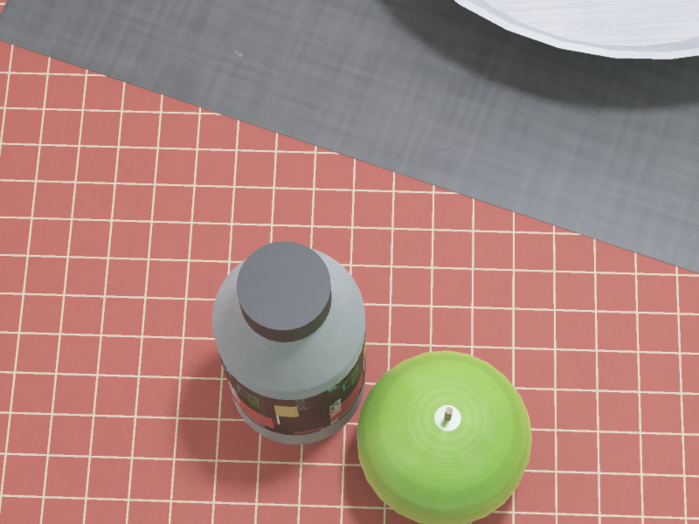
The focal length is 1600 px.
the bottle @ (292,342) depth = 20.3 inches
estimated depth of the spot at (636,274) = 24.5 inches
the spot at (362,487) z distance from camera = 23.4 inches
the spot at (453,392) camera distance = 21.6 inches
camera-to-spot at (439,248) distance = 24.7 inches
